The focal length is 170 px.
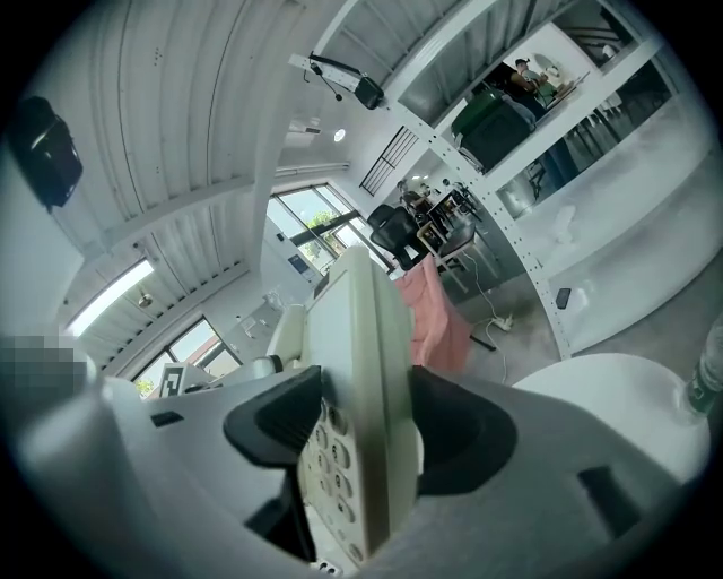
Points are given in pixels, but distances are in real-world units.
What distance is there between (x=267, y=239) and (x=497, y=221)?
4.263 metres

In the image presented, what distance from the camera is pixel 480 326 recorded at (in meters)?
1.274

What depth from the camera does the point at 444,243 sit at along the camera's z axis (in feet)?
5.128

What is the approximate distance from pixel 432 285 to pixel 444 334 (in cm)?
32.5

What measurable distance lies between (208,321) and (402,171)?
7403 mm

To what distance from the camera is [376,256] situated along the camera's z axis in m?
5.877

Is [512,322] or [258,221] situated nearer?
[512,322]

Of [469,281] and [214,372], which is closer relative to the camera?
[469,281]

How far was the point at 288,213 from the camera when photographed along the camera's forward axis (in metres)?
4.684

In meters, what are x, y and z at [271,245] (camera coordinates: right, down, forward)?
(-2.128, -0.889, 3.632)

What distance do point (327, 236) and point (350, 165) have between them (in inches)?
155.17

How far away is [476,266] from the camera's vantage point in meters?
1.569

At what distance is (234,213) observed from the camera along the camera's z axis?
1961 mm

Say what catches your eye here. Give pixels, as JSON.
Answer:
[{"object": "bottle", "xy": [706, 386]}]

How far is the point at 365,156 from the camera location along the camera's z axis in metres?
5.957

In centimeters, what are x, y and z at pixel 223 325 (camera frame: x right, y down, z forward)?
(-245.9, 72.1, 245.0)

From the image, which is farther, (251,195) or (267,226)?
(267,226)

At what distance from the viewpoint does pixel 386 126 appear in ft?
15.800
